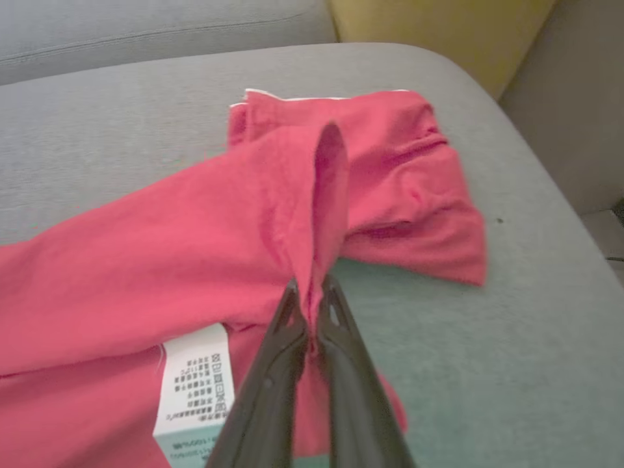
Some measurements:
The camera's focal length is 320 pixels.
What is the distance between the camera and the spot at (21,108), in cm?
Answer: 27.8
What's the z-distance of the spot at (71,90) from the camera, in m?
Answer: 0.295
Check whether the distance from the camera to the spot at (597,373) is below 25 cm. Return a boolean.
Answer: true
